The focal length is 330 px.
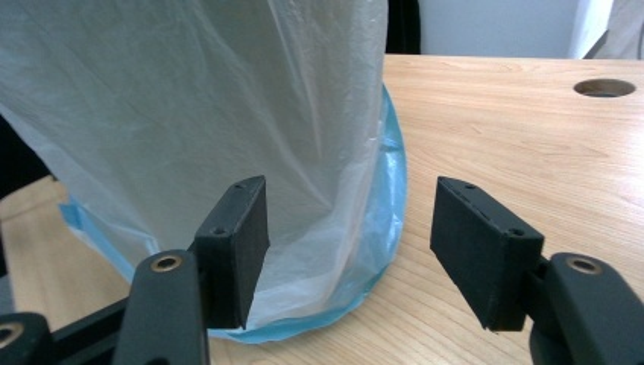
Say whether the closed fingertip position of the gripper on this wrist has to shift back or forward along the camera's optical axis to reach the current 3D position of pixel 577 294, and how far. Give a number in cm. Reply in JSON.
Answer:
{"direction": "back", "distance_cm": 5.5}

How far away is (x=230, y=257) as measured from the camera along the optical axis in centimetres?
6.9

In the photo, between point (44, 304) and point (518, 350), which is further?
point (44, 304)

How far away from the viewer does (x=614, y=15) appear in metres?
2.192

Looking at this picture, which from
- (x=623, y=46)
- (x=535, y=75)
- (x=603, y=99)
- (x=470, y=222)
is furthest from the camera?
(x=623, y=46)

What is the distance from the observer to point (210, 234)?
70mm

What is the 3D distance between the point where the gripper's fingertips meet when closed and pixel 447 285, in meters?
0.123

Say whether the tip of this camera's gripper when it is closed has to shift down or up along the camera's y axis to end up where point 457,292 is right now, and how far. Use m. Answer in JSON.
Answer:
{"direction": "down", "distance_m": 0.058}

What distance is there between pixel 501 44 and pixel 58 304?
6.233ft

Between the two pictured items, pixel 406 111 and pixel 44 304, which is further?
pixel 406 111

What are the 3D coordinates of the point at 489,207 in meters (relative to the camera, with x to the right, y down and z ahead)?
(0.042, 0.006, 0.082)

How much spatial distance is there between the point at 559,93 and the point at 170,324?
1.409 feet

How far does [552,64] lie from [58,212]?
24.69 inches

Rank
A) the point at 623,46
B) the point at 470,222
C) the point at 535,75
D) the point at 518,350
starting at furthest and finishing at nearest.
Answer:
the point at 623,46 → the point at 535,75 → the point at 518,350 → the point at 470,222

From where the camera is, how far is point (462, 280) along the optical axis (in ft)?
0.277

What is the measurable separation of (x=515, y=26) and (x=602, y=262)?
1.847 m

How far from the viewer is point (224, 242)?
0.226 ft

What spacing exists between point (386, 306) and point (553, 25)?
1.754m

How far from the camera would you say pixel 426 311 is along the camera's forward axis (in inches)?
7.43

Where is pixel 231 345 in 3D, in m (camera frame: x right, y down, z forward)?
(-0.054, 0.098, 0.196)

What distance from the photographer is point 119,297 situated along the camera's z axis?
24.9cm

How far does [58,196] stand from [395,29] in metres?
1.485

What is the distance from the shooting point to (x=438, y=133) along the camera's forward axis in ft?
1.116

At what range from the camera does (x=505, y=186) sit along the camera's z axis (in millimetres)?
256

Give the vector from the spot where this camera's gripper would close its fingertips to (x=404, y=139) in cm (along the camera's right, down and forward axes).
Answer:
(7.8, -5.1, 23.1)

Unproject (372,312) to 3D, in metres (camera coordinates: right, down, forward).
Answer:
(0.030, 0.077, 0.195)

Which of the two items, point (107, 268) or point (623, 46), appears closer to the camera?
point (107, 268)
